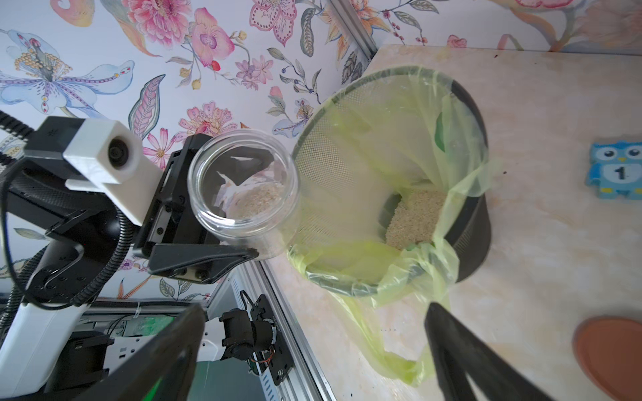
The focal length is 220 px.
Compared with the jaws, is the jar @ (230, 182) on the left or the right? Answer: left
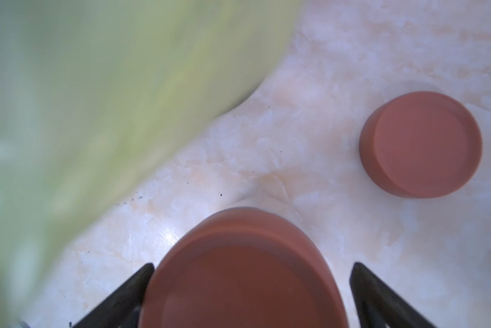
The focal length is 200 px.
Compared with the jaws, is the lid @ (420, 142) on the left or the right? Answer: right
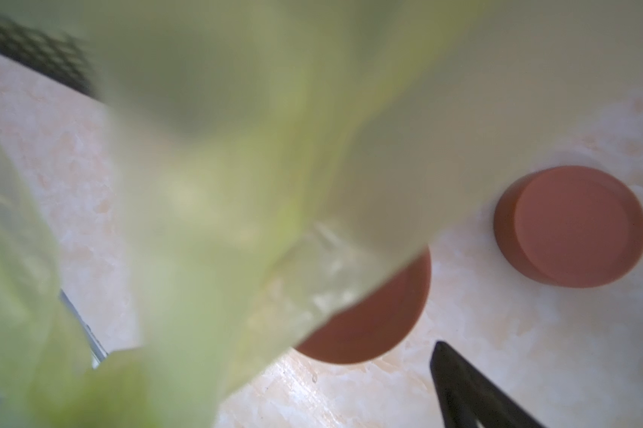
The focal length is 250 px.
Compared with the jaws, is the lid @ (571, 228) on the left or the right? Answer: right
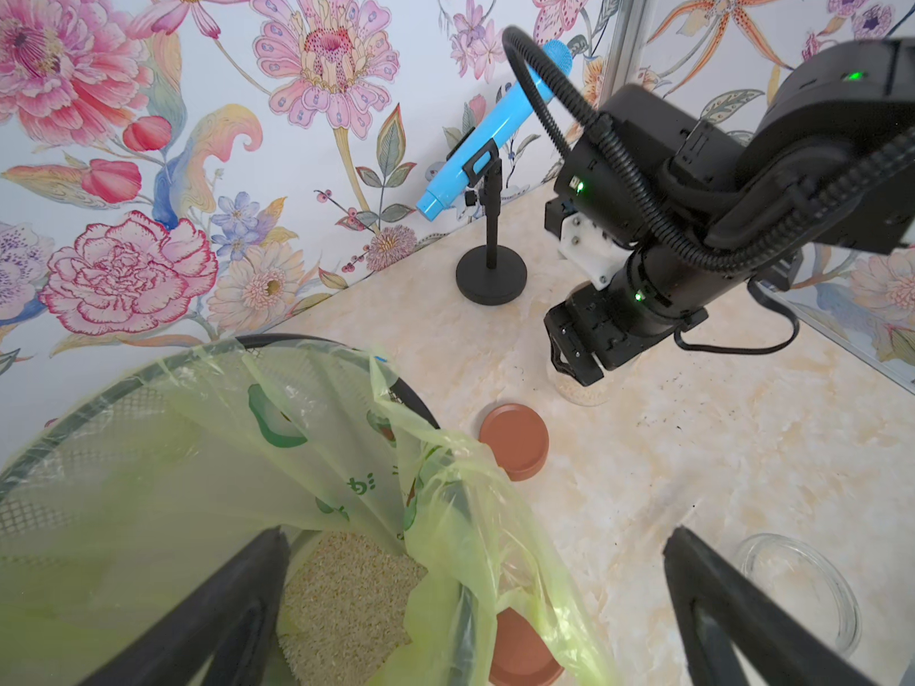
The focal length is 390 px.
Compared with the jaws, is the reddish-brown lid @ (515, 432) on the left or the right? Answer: right
